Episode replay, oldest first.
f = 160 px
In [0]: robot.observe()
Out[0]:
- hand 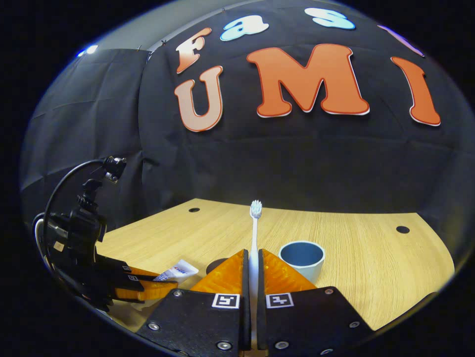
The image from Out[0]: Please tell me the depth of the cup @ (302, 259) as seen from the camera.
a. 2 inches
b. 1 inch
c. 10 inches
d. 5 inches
c. 10 inches
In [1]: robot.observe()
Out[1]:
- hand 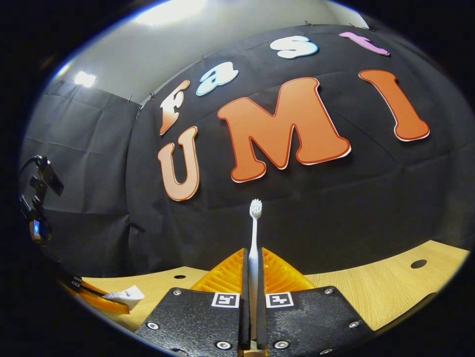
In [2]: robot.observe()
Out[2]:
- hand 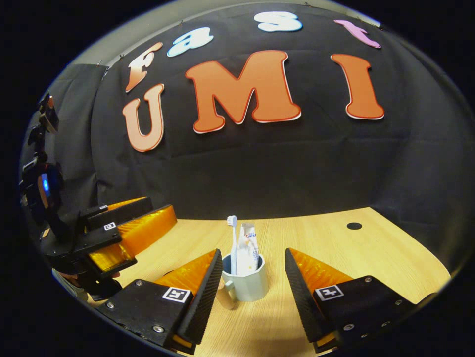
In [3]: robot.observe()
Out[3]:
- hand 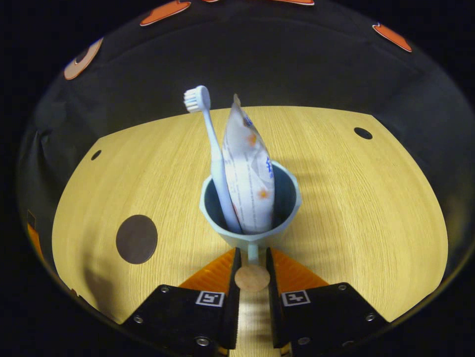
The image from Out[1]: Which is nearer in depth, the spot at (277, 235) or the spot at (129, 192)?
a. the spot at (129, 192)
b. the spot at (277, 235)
b. the spot at (277, 235)
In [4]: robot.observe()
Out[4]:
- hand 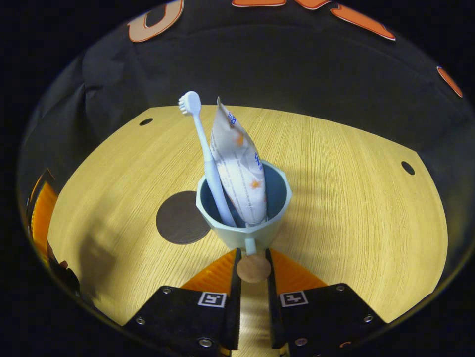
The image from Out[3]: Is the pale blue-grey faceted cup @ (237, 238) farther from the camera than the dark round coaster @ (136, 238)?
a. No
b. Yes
a. No
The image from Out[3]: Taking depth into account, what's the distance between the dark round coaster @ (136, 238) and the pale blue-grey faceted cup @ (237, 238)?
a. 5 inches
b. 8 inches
b. 8 inches
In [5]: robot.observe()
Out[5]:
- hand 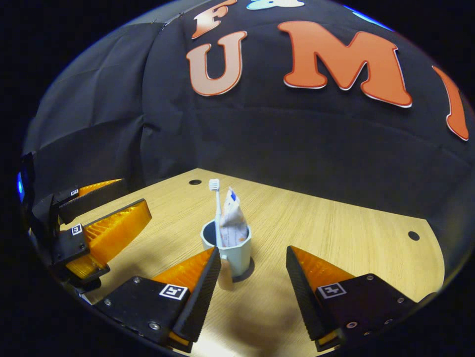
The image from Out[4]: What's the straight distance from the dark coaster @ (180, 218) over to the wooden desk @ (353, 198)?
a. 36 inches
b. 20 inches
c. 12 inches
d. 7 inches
c. 12 inches
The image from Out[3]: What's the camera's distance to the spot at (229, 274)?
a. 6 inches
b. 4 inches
b. 4 inches
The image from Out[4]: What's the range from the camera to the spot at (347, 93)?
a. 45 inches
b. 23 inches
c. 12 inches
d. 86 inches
c. 12 inches
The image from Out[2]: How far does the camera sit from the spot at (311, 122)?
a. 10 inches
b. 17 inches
b. 17 inches
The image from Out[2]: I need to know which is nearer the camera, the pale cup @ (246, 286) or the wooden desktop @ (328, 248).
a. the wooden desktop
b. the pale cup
b. the pale cup
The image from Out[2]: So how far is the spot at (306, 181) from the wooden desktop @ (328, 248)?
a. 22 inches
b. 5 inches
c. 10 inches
c. 10 inches
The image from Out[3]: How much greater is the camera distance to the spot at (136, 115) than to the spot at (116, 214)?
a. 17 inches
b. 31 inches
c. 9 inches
c. 9 inches
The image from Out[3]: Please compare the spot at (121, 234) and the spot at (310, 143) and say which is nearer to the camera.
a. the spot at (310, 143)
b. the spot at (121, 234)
b. the spot at (121, 234)
